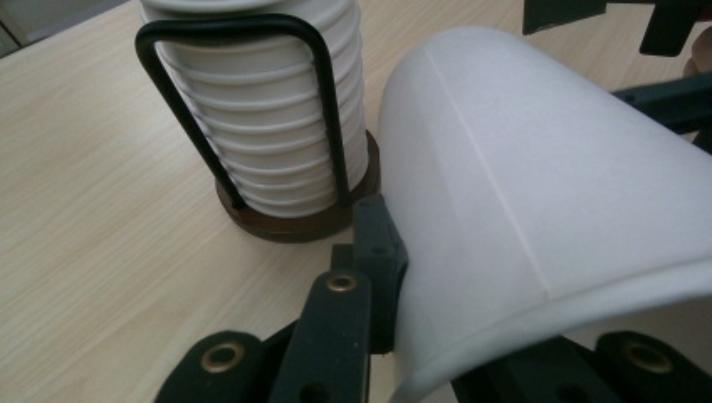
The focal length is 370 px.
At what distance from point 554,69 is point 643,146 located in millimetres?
36

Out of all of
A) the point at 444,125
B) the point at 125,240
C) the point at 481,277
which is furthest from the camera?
the point at 125,240

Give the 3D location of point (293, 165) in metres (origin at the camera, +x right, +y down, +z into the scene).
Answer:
(-0.031, -0.018, 0.177)

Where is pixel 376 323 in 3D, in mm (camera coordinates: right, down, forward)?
(5, 27, 80)

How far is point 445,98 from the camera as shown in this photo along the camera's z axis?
95 mm

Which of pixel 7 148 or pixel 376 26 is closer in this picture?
pixel 7 148

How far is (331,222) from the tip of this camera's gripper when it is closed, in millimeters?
100

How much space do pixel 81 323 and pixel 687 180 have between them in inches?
9.95

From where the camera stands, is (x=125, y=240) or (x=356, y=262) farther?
(x=125, y=240)

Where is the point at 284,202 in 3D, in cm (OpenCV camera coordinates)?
(-3.9, 0.0, 20.0)

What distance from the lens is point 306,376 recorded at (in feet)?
0.17

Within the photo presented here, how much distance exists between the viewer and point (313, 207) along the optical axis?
0.21m

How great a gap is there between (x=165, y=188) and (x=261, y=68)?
0.15 m

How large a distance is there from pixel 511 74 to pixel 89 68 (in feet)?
1.28

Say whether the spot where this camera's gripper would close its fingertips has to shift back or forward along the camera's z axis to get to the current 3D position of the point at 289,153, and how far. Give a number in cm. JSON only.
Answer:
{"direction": "forward", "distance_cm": 5.8}

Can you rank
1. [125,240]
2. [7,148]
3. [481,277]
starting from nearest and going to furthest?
[481,277] → [125,240] → [7,148]

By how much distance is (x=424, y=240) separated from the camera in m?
0.08

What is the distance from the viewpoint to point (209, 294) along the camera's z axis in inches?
7.90

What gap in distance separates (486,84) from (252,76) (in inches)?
3.37

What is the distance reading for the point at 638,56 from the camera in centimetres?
30.6

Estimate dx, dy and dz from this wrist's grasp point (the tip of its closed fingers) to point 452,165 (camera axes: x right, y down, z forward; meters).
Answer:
(0.012, -0.015, -0.033)

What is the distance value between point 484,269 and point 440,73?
64 millimetres

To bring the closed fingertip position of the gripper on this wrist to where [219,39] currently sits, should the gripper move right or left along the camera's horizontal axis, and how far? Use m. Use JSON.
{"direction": "left", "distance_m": 0.055}

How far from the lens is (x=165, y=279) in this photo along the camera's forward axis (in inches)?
8.15

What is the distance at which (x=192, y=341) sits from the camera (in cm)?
18.6

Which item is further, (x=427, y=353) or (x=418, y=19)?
(x=418, y=19)

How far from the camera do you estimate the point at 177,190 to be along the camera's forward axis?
9.64 inches
